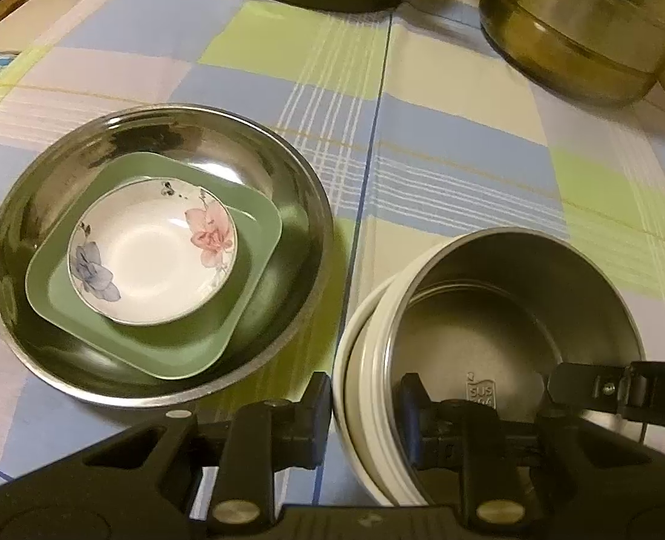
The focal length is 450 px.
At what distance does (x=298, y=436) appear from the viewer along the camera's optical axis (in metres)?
0.096

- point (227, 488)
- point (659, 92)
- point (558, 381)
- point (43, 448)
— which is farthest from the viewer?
point (659, 92)

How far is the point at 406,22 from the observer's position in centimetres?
48.6

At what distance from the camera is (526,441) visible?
0.086 m

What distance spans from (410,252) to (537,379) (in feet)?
0.456

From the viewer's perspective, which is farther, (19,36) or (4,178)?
(19,36)

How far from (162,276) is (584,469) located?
24.7 centimetres

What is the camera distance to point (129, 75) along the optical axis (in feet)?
1.198

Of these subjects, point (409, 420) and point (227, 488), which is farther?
point (409, 420)

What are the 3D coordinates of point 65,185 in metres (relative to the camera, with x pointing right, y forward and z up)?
(-0.181, 0.263, 0.056)

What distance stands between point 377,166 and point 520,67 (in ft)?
0.892

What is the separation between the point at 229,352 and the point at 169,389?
0.142ft

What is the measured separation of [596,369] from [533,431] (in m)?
0.074

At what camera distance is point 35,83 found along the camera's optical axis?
0.345 metres

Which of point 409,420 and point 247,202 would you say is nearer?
point 409,420

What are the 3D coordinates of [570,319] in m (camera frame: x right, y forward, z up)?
(0.101, 0.172, -0.021)

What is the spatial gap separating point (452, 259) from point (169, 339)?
0.531 feet

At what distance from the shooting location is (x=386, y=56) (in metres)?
0.438

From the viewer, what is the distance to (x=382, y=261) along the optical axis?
29.7cm

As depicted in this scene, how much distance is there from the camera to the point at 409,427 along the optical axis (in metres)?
0.110

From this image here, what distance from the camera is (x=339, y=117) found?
0.373m

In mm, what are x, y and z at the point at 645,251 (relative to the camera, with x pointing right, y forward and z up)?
(285, 340, 18)

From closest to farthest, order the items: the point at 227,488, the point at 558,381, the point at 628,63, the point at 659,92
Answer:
the point at 227,488 → the point at 558,381 → the point at 628,63 → the point at 659,92
